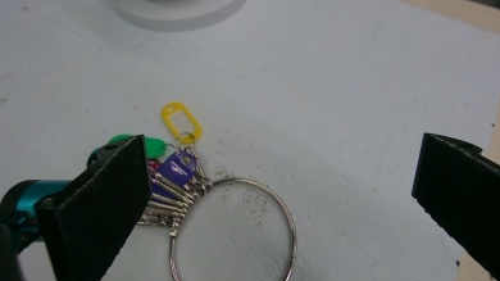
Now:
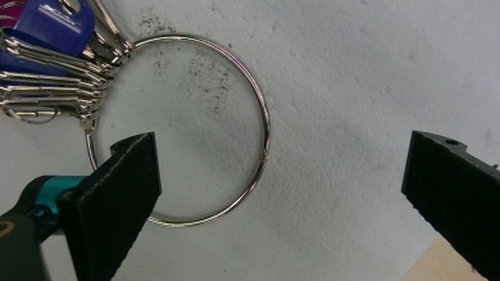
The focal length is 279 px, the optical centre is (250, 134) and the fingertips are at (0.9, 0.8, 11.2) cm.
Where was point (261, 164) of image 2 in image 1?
[291, 261]
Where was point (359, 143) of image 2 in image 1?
[357, 245]
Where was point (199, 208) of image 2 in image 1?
out of view
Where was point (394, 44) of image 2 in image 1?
[362, 183]
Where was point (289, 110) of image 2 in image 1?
[306, 224]
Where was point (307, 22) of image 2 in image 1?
[310, 173]
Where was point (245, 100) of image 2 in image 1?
[278, 218]
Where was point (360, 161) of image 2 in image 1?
[361, 259]
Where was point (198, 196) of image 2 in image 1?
out of view
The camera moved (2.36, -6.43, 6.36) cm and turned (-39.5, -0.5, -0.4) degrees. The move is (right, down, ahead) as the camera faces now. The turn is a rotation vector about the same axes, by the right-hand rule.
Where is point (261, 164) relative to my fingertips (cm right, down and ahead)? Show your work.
Match in image 1: (291, 261)
Lens distortion: small
Corrected for the turn = (291, 261) rotated by (39.5, 0.5, 0.4) degrees = (291, 59)
Parallax in y = 59 − 164 = -105 px
Pixels from centre = 59 − 134 = -75 px
Depth = (focal length × move down − pixels from centre × move ahead) / parallax = (279 × (-6.43) − (-75) × 6.36) / (-105) = (-1793.97 − (-477)) / (-105) = -1316.97 / (-105) = 12.5 cm
Right of the camera = (x − centre x) × depth / focal length = (261 − 250) × 12.5 / 279 = 0.5 cm
Down from the camera = (y − centre y) × depth / focal length = (164 − 134) × 12.5 / 279 = 1.3 cm
From the fingertips = (right, down, depth) − fingertips = (0.5, 1.3, 12.5) − (0.9, 0.8, 11.2) = (-0.4, 0.5, 1.3) cm
Is that point where the fingertips would close? maybe
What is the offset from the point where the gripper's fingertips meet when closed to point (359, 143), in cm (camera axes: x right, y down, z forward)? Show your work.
Match in image 1: (357, 245)
Lens distortion: small
Corrected for the turn = (357, 245) rotated by (39.5, 0.5, 0.4) degrees = (357, 45)
Parallax in y = 45 − 143 = -98 px
Pixels from centre = 45 − 134 = -89 px
Depth = (focal length × move down − pixels from centre × move ahead) / parallax = (279 × (-6.43) − (-89) × 6.36) / (-98) = (-1793.97 − (-566.04)) / (-98) = -1227.93 / (-98) = 12.5 cm
Right of the camera = (x − centre x) × depth / focal length = (359 − 250) × 12.5 / 279 = 4.9 cm
Down from the camera = (y − centre y) × depth / focal length = (143 − 134) × 12.5 / 279 = 0.4 cm
From the fingertips = (right, down, depth) − fingertips = (4.9, 0.4, 12.5) − (0.9, 0.8, 11.2) = (4.0, -0.4, 1.3) cm
Is that point where the fingertips would close? maybe
